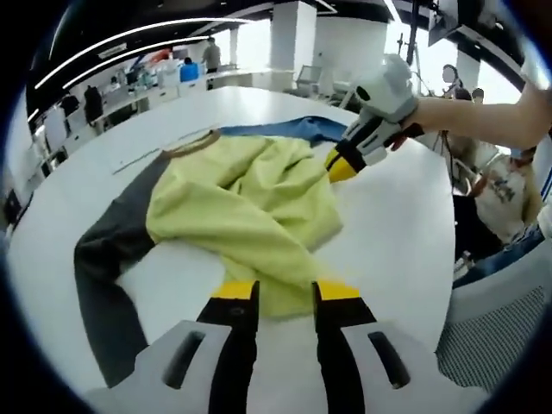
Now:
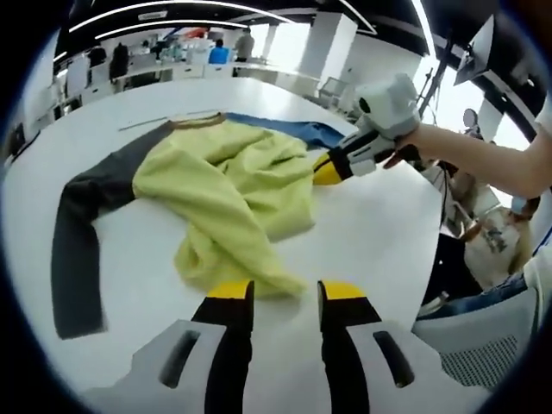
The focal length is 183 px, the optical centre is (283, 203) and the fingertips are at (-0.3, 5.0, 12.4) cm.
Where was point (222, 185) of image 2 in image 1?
[243, 209]
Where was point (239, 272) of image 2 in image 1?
[288, 292]
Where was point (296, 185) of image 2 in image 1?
[315, 189]
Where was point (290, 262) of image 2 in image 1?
[333, 269]
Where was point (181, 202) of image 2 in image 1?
[206, 237]
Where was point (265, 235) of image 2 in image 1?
[305, 250]
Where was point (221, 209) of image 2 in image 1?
[252, 234]
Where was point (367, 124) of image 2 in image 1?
[367, 111]
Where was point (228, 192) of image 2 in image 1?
[253, 215]
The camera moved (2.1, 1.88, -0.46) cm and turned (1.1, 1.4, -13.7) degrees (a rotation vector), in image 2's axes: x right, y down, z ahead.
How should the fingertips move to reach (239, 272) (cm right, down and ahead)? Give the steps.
In image 1: (288, 292)
Lens distortion: too large to triangulate
Depth by eye ~ 14.2 cm
Right of the camera ~ -3.7 cm
Down from the camera ~ 5.7 cm
From the fingertips = (right, down, depth) - fingertips = (-3.7, 5.7, 14.2) - (-0.3, 5.0, 12.4) = (-3.4, 0.7, 1.8) cm
Would the fingertips close on that exact spot? no
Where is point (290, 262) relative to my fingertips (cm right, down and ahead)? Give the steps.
In image 1: (333, 269)
Lens distortion: too large to triangulate
Depth by eye ~ 16.7 cm
Right of the camera ~ 0.6 cm
Down from the camera ~ 5.6 cm
From the fingertips = (right, down, depth) - fingertips = (0.6, 5.6, 16.7) - (-0.3, 5.0, 12.4) = (0.9, 0.6, 4.3) cm
Would the fingertips close on that exact spot? no
